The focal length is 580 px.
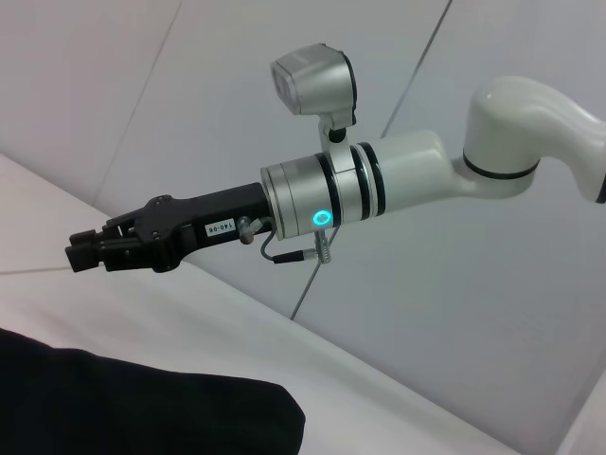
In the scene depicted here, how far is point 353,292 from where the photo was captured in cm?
86.3

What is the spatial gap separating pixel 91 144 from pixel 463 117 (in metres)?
0.594

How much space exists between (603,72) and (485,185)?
420 mm

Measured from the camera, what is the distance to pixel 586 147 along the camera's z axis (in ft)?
1.417

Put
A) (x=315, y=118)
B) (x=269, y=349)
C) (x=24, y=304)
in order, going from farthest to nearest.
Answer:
(x=315, y=118)
(x=269, y=349)
(x=24, y=304)

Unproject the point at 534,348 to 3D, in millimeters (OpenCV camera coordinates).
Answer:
(327, 161, 801)

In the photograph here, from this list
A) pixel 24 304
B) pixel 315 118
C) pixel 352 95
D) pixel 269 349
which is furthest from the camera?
pixel 315 118

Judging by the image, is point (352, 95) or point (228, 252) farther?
point (228, 252)

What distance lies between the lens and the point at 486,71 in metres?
0.812

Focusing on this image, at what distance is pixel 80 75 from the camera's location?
96.5 centimetres

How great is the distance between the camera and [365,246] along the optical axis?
0.859m

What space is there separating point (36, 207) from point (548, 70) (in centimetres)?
72.3

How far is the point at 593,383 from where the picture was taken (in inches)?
30.93

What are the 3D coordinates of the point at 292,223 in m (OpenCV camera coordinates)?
(-0.004, -0.007, 0.470)

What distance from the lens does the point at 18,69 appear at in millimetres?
989

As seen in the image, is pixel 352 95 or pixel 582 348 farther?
pixel 582 348

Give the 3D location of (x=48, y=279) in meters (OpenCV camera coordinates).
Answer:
(-0.252, 0.049, 0.592)

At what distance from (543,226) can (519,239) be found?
3.6 cm

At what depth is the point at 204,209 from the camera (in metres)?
0.472

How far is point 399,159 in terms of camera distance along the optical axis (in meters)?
0.469

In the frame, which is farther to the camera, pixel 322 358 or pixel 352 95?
pixel 322 358

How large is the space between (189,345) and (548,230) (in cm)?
51.1

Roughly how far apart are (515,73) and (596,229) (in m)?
0.239
